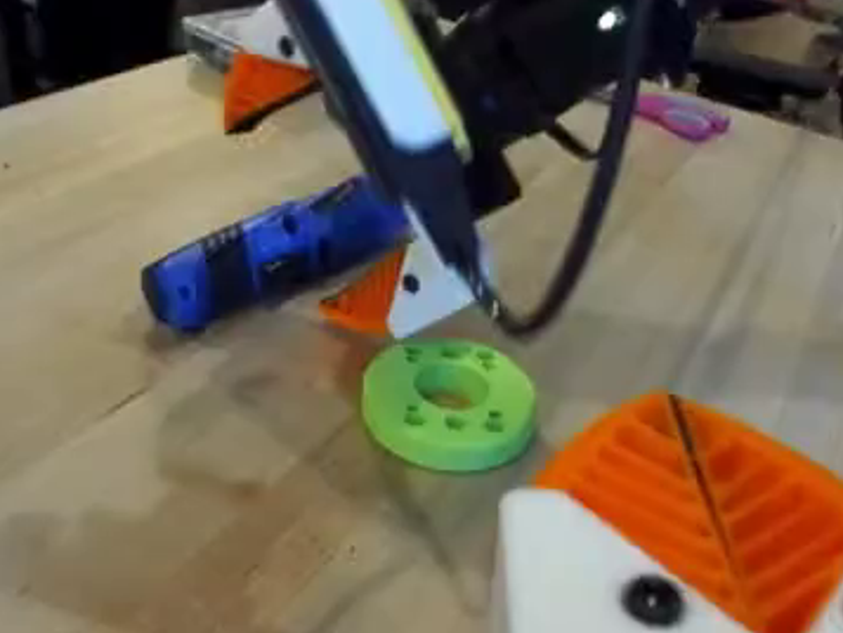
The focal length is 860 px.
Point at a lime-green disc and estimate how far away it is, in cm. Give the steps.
Pixel: (447, 405)
Edge pixels: (362, 406), (534, 406)
Apparent span = 534 - 362 = 172 px
True span ~ 8.6 cm
Depth = focal length * true span / apparent span = 860 * 8.6 / 172 = 43.0 cm
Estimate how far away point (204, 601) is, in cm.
33.3
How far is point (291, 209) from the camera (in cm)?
49.7
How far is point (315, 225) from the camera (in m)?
0.504
